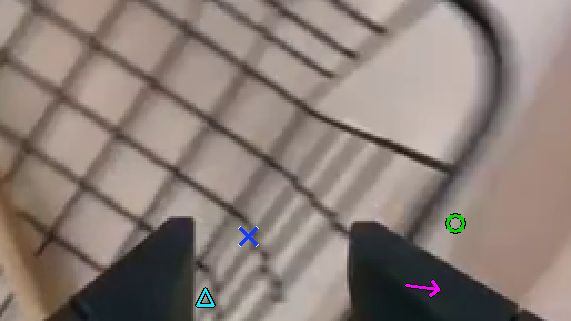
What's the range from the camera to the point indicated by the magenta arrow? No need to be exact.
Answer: 8 cm from the camera.
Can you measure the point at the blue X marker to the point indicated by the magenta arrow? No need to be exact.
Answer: Roughly 19 cm.
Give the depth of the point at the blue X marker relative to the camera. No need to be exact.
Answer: 27 cm or so.
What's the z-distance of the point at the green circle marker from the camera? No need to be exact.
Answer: Roughly 27 cm.
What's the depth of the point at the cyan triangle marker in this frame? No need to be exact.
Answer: Roughly 27 cm.
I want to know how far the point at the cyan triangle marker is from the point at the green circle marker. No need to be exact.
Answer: 10 cm or so.
